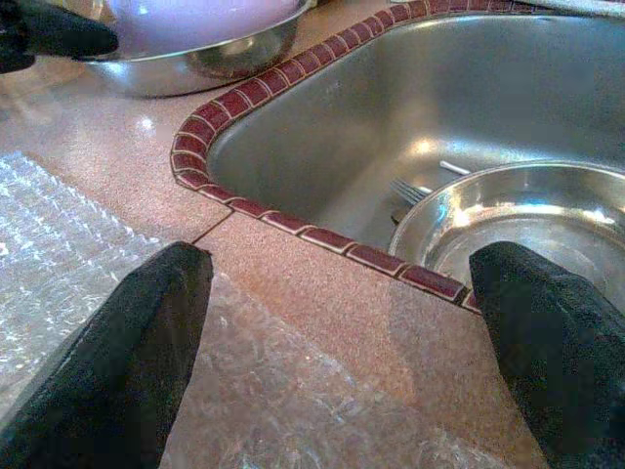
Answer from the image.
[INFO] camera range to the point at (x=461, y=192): 27.2 centimeters.
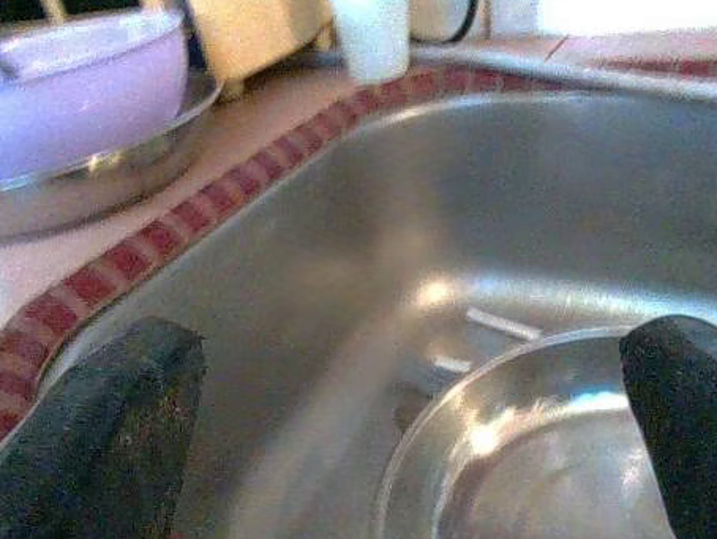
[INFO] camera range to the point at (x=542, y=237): 39.6 centimeters.
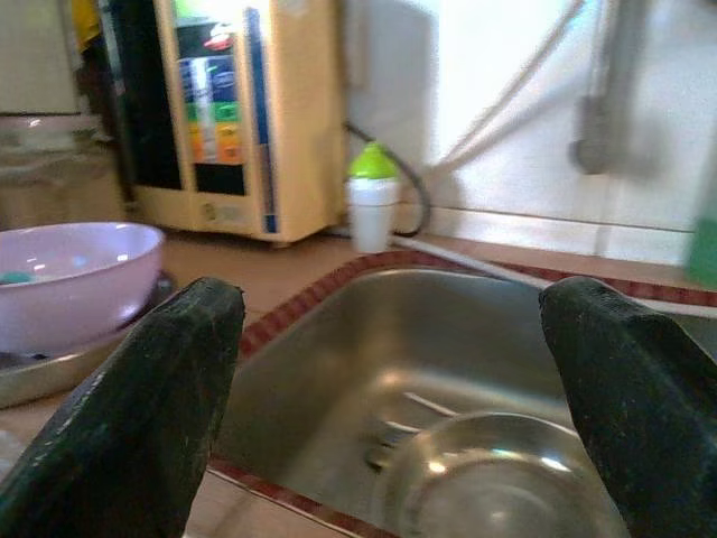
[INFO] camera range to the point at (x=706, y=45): 40.4 centimeters.
